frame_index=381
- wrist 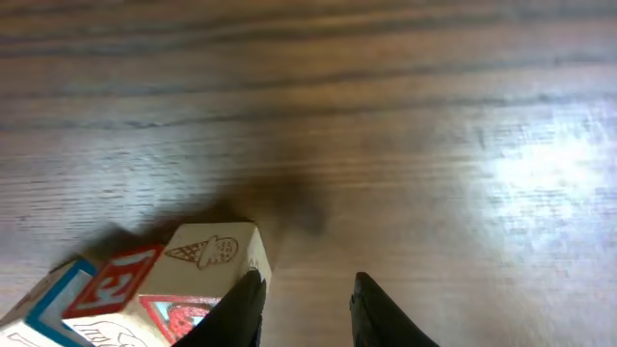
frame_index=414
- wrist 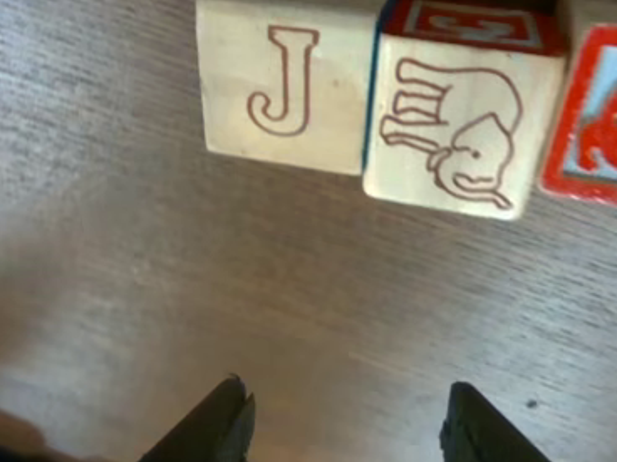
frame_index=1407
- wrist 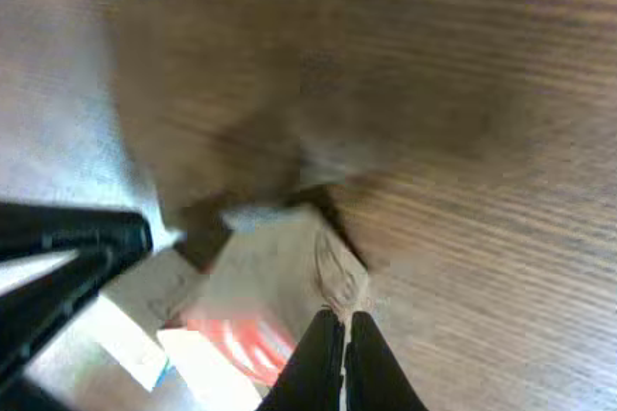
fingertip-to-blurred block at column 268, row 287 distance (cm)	1.9
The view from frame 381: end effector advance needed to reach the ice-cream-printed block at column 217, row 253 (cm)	1.0
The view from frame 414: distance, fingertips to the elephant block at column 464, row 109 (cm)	5.5
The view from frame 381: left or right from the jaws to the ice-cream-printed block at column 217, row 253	left
